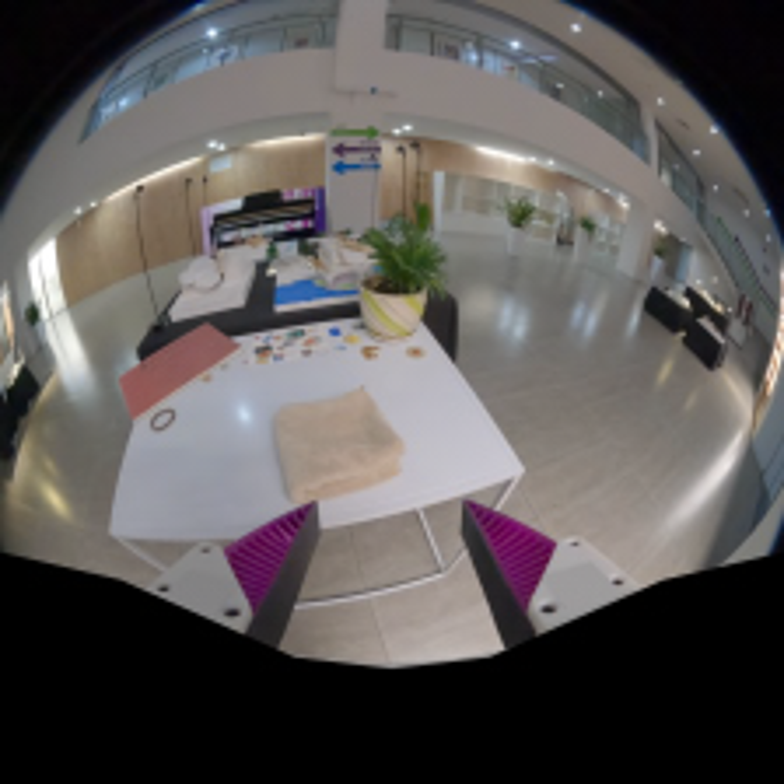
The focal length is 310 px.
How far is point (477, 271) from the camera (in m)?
3.76
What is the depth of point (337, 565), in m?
1.07
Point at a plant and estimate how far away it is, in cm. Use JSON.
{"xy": [411, 260], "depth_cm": 67.0}
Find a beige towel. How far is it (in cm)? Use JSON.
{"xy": [341, 446], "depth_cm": 49.2}
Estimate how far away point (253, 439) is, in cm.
54.4
